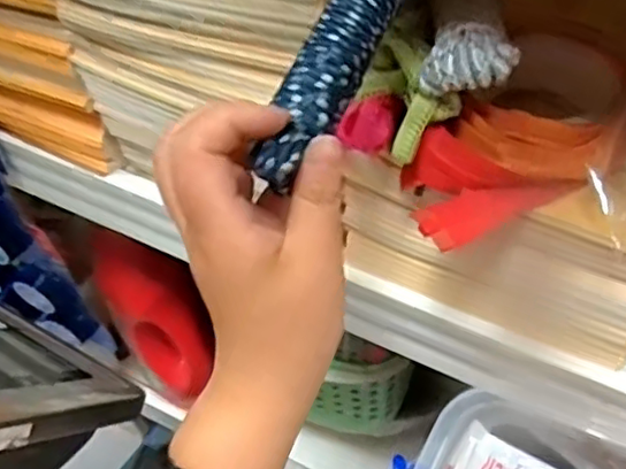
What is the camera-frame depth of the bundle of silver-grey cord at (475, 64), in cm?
35.0
